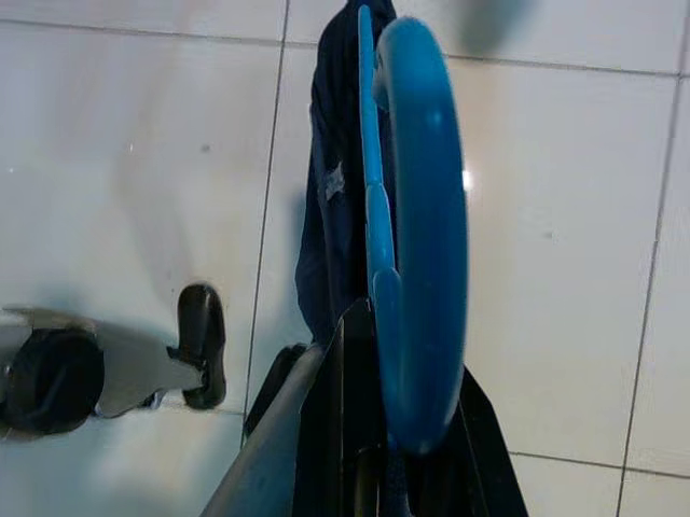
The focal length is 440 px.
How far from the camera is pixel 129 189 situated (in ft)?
2.161

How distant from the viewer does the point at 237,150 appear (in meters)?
0.656

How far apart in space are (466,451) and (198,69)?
0.713 m

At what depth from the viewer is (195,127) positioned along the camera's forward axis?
660mm

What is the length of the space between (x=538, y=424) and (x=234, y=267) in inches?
20.47

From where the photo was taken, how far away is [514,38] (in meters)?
0.634

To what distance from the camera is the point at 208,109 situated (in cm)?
66.0

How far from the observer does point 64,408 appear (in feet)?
1.119

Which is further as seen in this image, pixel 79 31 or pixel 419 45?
pixel 79 31

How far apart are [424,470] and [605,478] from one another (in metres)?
0.762

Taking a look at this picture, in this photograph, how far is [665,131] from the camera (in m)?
0.624

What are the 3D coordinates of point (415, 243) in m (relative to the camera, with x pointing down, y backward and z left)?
(-0.001, -0.059, -0.010)

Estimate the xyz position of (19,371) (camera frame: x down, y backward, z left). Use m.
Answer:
(0.089, -0.315, 0.239)

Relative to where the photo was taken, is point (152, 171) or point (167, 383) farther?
point (152, 171)

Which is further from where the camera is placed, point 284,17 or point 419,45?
point 284,17

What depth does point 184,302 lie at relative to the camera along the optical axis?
0.668 metres

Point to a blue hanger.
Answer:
(415, 248)

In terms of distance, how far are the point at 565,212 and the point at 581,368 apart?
236 millimetres
